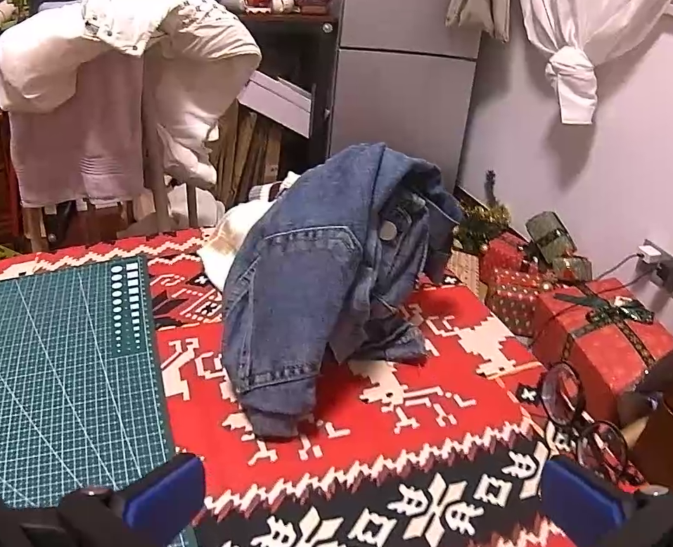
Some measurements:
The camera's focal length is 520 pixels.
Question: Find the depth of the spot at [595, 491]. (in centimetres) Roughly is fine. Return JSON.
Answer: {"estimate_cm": 9}

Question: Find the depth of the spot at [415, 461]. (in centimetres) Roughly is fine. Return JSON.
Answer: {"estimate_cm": 36}

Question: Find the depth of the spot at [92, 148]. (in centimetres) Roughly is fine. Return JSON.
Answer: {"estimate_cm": 94}

